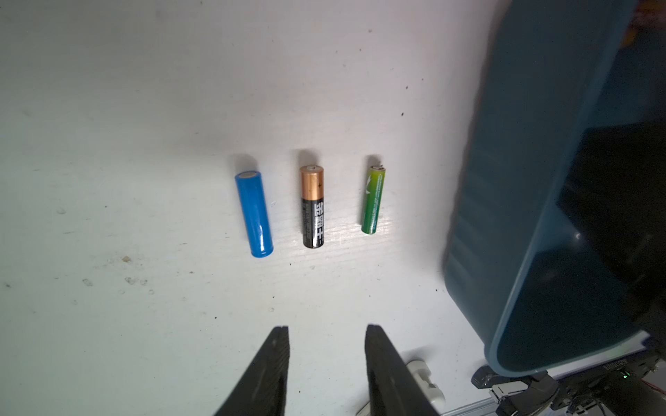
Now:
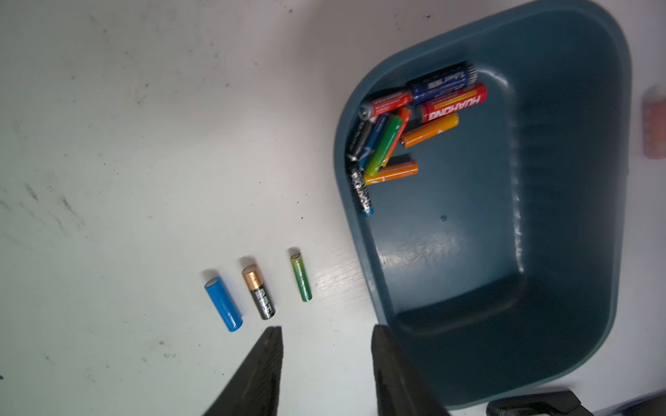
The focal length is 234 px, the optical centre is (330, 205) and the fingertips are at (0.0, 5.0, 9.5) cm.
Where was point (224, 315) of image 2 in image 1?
[252, 230]
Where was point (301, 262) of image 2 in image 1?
[382, 178]
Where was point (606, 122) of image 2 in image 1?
out of view
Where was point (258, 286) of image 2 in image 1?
[317, 197]
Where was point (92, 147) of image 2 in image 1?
out of view
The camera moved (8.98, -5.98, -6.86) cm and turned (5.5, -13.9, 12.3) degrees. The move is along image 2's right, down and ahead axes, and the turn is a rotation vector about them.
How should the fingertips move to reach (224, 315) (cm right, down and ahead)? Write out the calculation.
In image 1: (252, 230)
Lens distortion: small
Without the rotation = (252, 230) rotated by (-5.5, 13.9, -12.3) degrees = (319, 261)
Shift in x = 319 - 224 = 95 px
Pixels from centre = 319 - 330 = -11 px
Depth = (focal length × move right - pixels from centre × move ahead) / shift = (234 × 8.98 - (-11) × (-6.86)) / 95 = (2101.32 - 75.46) / 95 = 2025.86 / 95 = 21.3 cm
Right of the camera ≈ -9.7 cm
Down from the camera ≈ 9.4 cm
From the fingertips = (right, down, depth) - fingertips = (-9.7, 9.4, 21.3) - (0.0, 5.0, 9.5) = (-9.7, 4.4, 11.8) cm
If I closed now, would that point be between the fingertips? no
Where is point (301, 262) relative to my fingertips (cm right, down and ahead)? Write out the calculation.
In image 1: (382, 178)
Lens distortion: small
Without the rotation = (382, 178) rotated by (-5.5, 13.9, -12.3) degrees = (440, 182)
Shift in x = 440 - 301 = 139 px
Pixels from centre = 440 - 330 = 110 px
Depth = (focal length × move right - pixels from centre × move ahead) / shift = (234 × 8.98 - 110 × (-6.86)) / 139 = (2101.32 - (-754.6)) / 139 = 2855.92 / 139 = 20.5 cm
Right of the camera ≈ -2.6 cm
Down from the camera ≈ 4.7 cm
From the fingertips = (right, down, depth) - fingertips = (-2.6, 4.7, 20.5) - (0.0, 5.0, 9.5) = (-2.6, -0.3, 11.0) cm
If I closed now, would that point be between the fingertips? no
